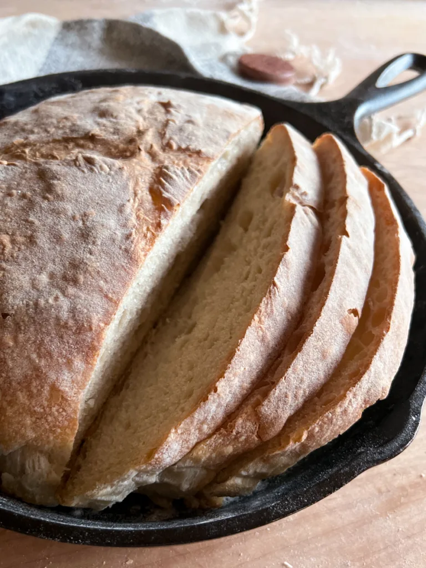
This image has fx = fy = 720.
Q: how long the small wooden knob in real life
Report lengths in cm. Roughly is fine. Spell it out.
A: four centimetres
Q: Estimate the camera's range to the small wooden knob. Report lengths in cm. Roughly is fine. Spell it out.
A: fifty-four centimetres
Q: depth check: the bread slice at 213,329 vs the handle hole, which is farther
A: the handle hole
